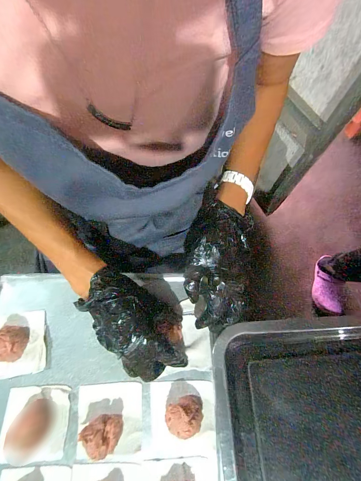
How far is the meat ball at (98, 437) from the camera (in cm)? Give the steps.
Opposite edges: (100, 414), (100, 460)
Actual size ≈ 5.4 cm
Apparent size = 460 - 414 = 46 px
Focal length ≈ 240 px
Depth = focal length * actual size / apparent size = 240 * 5.4 / 46 = 28.2 cm
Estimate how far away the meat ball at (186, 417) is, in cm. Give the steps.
Opposite edges: (185, 395), (185, 439)
Actual size ≈ 5.4 cm
Apparent size = 439 - 395 = 44 px
Depth = focal length * actual size / apparent size = 240 * 5.4 / 44 = 29.5 cm
